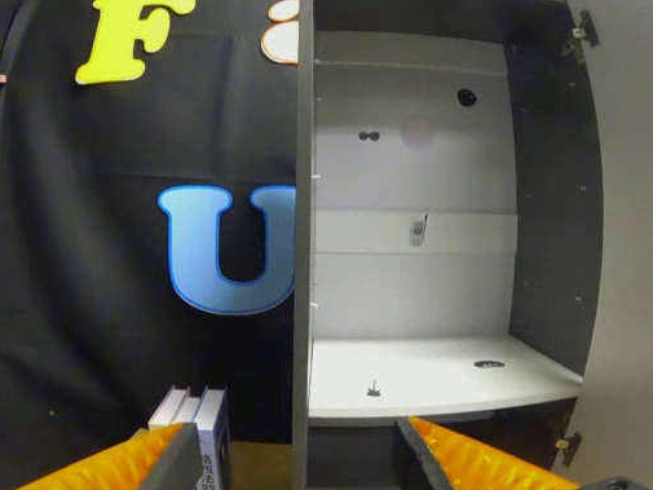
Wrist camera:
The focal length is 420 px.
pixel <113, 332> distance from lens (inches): 32.0
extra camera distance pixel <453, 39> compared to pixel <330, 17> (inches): 3.7
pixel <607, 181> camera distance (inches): 15.7
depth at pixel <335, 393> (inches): 18.1
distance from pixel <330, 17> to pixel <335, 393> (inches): 24.8
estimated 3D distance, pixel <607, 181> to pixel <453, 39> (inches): 18.1
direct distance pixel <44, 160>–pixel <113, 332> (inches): 18.3
